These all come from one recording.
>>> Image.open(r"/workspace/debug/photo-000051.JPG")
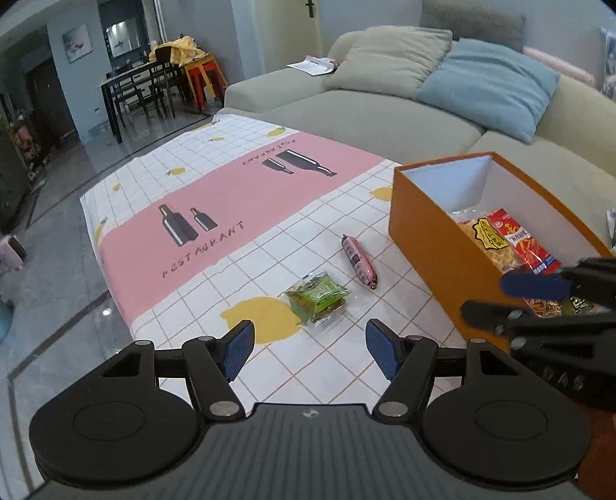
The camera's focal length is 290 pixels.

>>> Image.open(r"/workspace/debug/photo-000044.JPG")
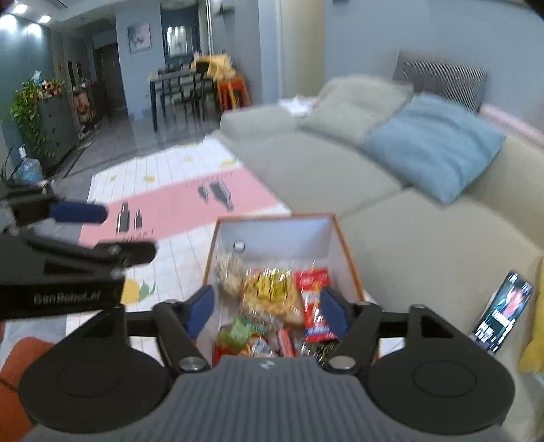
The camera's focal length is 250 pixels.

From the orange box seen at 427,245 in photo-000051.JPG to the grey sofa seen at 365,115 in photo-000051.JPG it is 64.2 cm.
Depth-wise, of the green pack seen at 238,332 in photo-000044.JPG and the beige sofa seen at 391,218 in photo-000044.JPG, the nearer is the green pack.
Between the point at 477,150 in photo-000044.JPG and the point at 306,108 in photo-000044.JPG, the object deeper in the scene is the point at 306,108 in photo-000044.JPG.
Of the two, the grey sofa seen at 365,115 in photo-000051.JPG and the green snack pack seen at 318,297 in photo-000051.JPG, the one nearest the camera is the green snack pack.
